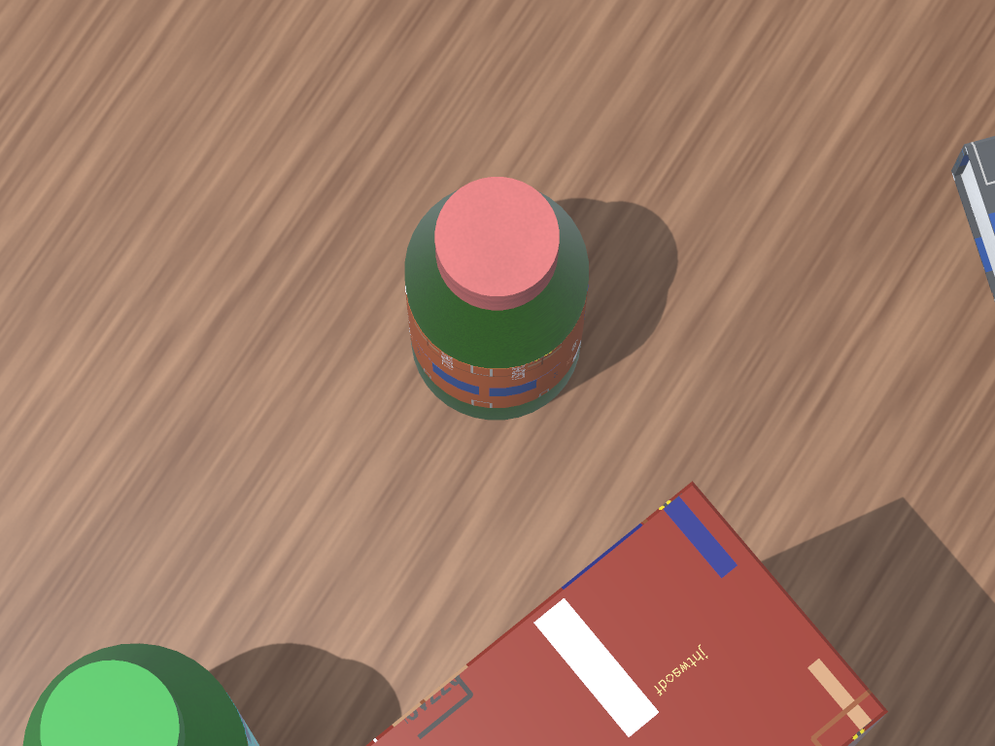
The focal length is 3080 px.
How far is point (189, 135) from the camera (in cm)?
85.0
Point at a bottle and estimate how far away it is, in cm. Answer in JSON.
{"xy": [496, 298], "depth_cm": 73.9}
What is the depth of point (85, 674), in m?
0.667
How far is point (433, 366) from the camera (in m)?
0.799
